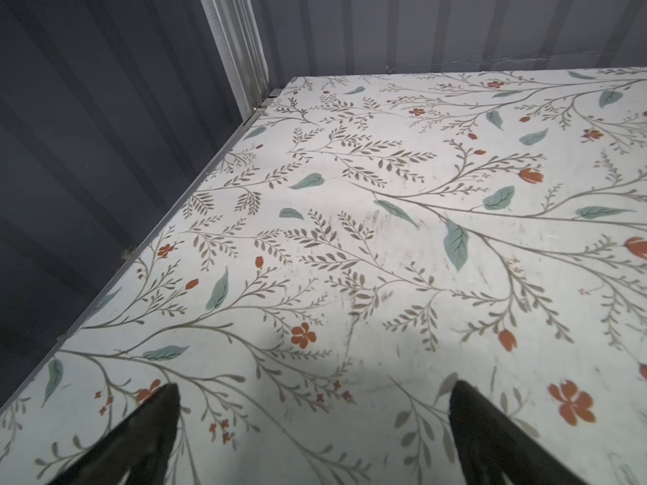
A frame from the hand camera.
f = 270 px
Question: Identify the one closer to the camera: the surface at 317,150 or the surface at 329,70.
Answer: The surface at 317,150.

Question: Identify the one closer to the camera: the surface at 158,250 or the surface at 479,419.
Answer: The surface at 479,419.

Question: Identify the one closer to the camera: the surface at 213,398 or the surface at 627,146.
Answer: The surface at 213,398.

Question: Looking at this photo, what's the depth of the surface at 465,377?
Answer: 13.6cm.

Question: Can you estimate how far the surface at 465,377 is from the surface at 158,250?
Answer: 22.9cm.

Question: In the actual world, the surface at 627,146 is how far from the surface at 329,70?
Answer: 33.4cm.

